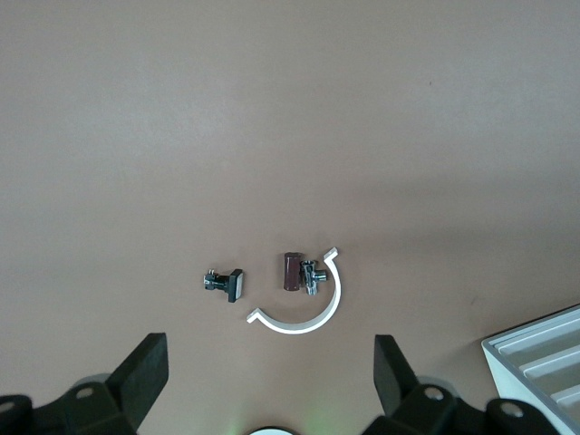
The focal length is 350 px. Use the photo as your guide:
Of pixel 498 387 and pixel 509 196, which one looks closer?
pixel 509 196

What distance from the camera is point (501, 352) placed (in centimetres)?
61.0

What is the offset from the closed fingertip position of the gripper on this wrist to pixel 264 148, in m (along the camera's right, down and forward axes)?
(-0.036, -0.181, 0.409)

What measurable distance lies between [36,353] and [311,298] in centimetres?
52.6

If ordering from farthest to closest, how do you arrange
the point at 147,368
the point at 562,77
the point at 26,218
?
the point at 26,218
the point at 562,77
the point at 147,368

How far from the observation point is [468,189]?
58.5 cm

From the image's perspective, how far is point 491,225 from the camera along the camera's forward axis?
1.959 ft

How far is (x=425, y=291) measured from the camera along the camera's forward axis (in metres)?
0.62

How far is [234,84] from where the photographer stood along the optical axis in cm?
55.3

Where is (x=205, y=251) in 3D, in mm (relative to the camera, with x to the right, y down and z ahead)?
(-152, 52, 610)

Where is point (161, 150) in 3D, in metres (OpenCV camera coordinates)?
(-0.215, -0.116, 0.575)

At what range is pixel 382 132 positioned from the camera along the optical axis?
566mm

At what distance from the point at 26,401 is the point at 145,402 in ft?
0.13

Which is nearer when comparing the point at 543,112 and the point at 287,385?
the point at 543,112

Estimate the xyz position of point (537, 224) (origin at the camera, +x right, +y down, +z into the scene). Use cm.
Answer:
(42.0, 0.5, 59.6)

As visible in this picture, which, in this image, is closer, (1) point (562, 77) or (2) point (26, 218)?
(1) point (562, 77)

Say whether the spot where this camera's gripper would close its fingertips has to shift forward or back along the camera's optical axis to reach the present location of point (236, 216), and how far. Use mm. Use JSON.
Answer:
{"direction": "forward", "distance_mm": 433}

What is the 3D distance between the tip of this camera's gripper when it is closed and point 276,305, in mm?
475

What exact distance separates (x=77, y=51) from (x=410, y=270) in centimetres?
65.0

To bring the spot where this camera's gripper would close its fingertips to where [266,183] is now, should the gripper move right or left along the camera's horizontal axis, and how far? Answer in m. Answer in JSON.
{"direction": "left", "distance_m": 0.033}

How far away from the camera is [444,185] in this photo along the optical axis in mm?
583

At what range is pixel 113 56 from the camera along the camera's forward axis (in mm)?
545

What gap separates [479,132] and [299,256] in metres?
0.36

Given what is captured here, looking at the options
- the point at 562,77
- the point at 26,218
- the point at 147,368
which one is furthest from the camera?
the point at 26,218

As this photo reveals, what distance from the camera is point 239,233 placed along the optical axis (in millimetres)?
603

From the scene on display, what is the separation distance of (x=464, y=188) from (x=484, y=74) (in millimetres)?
181

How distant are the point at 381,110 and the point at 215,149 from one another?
0.28 meters
